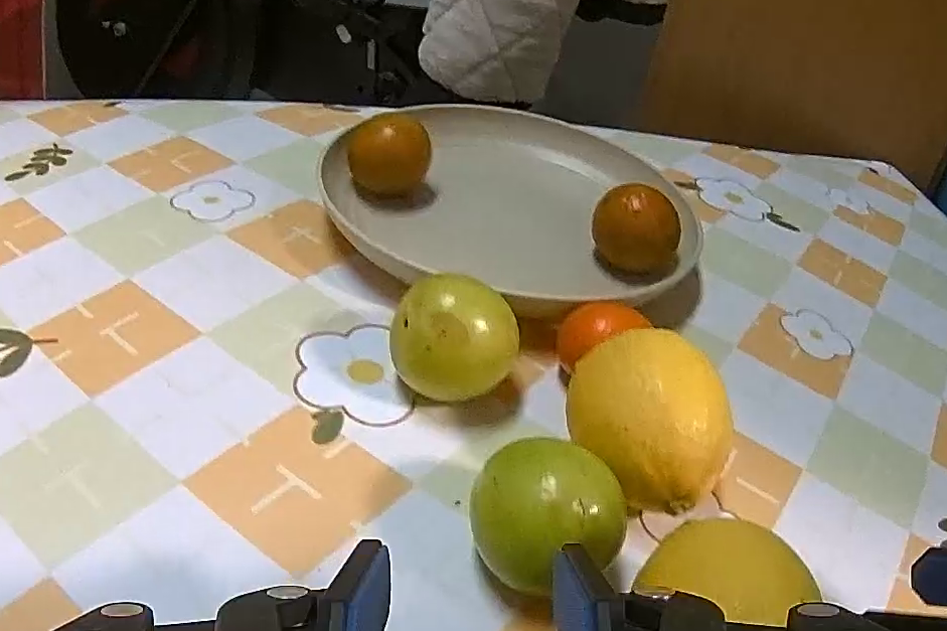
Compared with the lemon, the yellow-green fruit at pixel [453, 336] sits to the left in the photo.
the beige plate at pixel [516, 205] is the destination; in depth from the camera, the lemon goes farther
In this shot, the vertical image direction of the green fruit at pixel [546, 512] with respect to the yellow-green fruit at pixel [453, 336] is down.
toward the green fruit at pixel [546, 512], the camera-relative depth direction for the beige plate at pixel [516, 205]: closer
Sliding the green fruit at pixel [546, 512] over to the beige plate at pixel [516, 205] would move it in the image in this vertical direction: up.
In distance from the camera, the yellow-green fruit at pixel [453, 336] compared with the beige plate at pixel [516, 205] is closer.
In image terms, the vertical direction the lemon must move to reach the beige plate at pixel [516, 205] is up.
